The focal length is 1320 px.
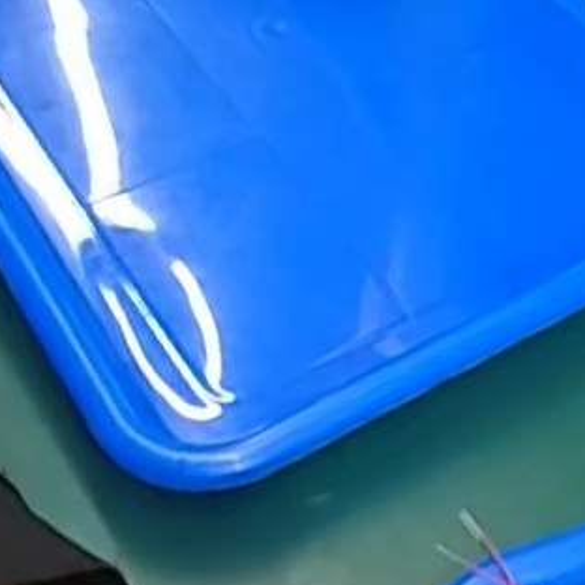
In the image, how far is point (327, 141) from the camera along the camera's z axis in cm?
43.3

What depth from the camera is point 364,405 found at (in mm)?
325

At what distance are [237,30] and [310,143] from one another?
0.06 metres

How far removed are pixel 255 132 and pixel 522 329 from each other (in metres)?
0.13

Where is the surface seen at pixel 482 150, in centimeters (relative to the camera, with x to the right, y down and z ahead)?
(6.5, -4.9, 44.9)

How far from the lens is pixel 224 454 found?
316 millimetres

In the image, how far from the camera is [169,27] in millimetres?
456

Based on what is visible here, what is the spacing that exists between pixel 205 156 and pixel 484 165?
97 millimetres

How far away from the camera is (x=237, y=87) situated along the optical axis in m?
0.44

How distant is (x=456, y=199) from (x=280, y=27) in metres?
0.09

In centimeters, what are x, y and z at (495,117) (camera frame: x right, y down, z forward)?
(7.1, -6.1, 45.7)

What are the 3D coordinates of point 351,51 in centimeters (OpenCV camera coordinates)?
(2.1, -8.4, 45.9)

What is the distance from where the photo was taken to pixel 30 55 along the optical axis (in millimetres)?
459

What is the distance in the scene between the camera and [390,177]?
1.422 feet

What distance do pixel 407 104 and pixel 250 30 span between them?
0.06 metres

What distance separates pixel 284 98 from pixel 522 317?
135mm

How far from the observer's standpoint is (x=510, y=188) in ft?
1.46

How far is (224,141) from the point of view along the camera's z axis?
425 millimetres
